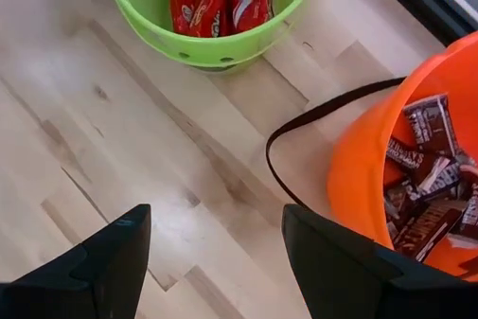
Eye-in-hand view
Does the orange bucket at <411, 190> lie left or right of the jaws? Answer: Right.
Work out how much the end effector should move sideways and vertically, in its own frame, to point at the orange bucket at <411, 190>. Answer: 18.5 cm to the right and 6.0 cm down.
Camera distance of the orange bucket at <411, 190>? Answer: 27.8 cm.
